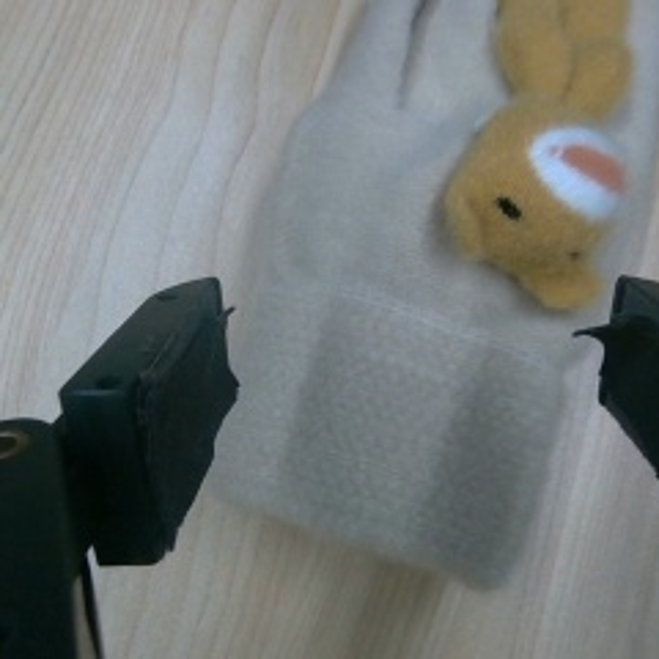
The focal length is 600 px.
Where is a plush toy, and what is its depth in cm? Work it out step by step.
Position in the image: (536, 185)
Edges: (481, 129), (620, 162)
Apparent size = sqrt((620 - 481)**2 + (162 - 129)**2) = 143 px
Physical size ~ 2.9 cm
Depth = focal length * physical size / apparent size = 600 * 2.9 / 143 = 12.2 cm
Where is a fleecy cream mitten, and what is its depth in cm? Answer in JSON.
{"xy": [402, 358], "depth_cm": 12.5}
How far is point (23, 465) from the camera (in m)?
0.066
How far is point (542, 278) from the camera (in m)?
0.124
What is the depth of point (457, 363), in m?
0.125
